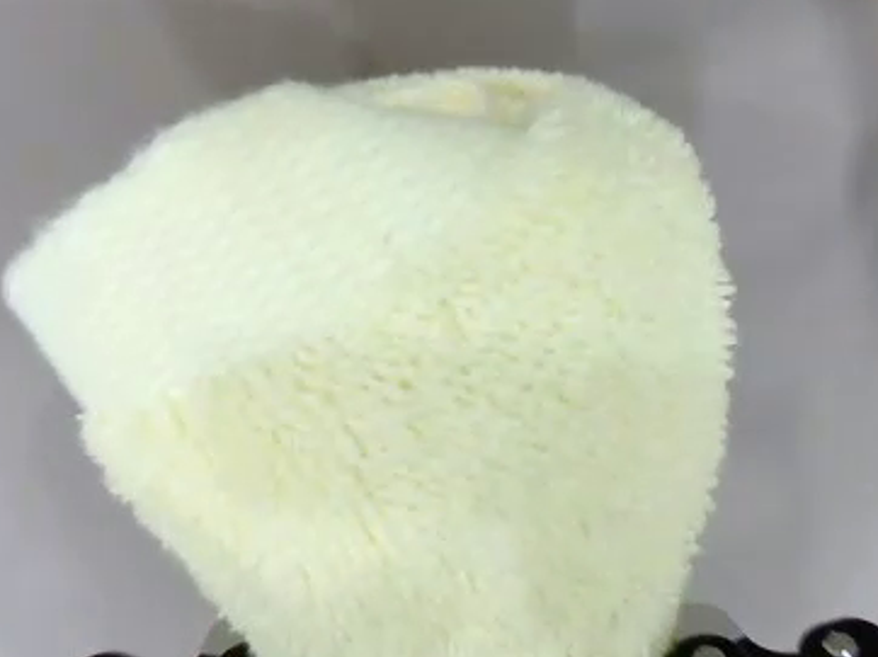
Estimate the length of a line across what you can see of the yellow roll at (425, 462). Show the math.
Real size ≈ 7.4 cm
Edge pixels: (212, 601), (727, 267)
Apparent size = √((727 - 212)² + (601 - 267)²) = 614 px
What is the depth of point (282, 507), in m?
0.093
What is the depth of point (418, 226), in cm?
9.4
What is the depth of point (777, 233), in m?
0.172
